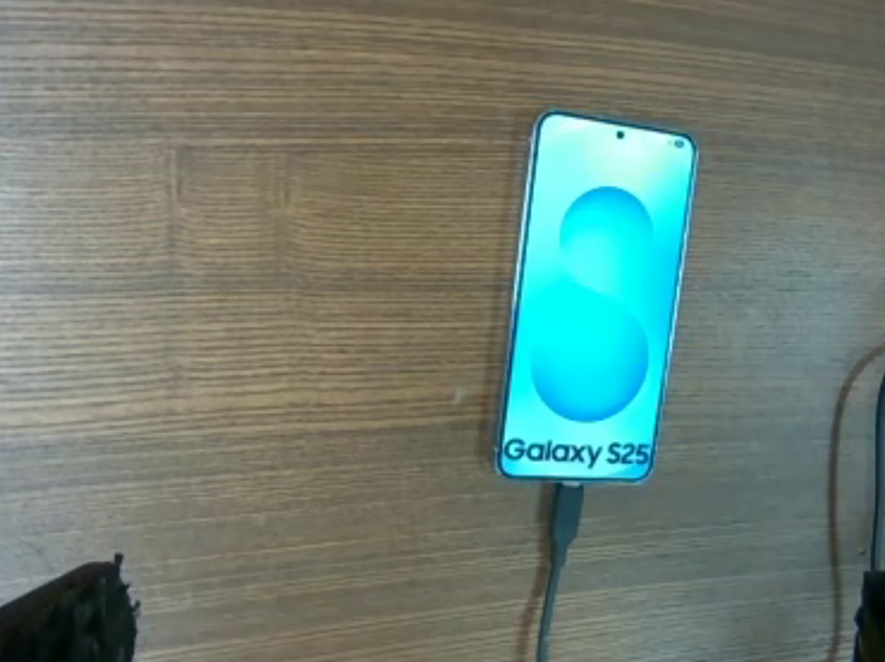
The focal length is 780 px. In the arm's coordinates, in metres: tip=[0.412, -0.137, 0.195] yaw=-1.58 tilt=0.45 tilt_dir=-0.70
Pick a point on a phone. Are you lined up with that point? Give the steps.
Phone: pixel (611, 168)
Going straight down, the gripper lands at: (343, 365)
Gap right in the picture ≈ 0.104 m
Gap up in the picture ≈ 0.077 m
Picture right, in the arm's axes = (cos(yaw), sin(yaw)) = (cos(-1.58), sin(-1.58)) = (-0.009, -1.000)
Picture up, in the arm's axes = (-sin(yaw), cos(yaw)) = (1.000, -0.009)
Move = gap right · picture right + gap up · picture up = 0.104 · (-0.009, -1.000) + 0.077 · (1.000, -0.009) = (0.076, -0.105) m
Target = tip + move = (0.412, -0.137) + (0.076, -0.105) = (0.488, -0.242) m
Distance to move = √(0.076² + (-0.105)²) = 0.130 m
Lined up (within 0.02 m)? 0.130 ≥ 0.02, so no
